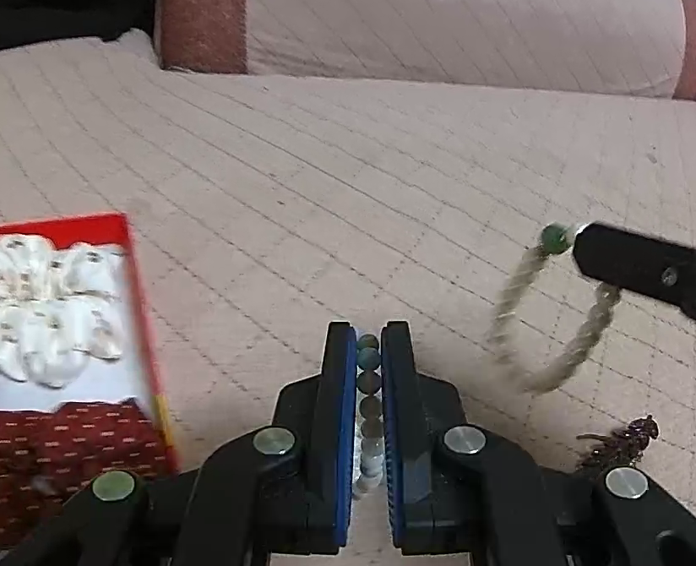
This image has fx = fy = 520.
the point at <516, 450> depth estimate = 7.8 cm
the point at <633, 222> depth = 38.7 cm
depth at the point at <490, 408> = 25.3 cm
nearer to lens (the point at <551, 337> / the point at <249, 426>) = the point at <249, 426>
closer one (the point at <429, 120>, the point at <198, 148>) = the point at <198, 148>
range the point at <551, 337> to the point at <516, 450> = 23.4 cm
Euclidean the point at <490, 408>–the point at <429, 120> = 30.6 cm
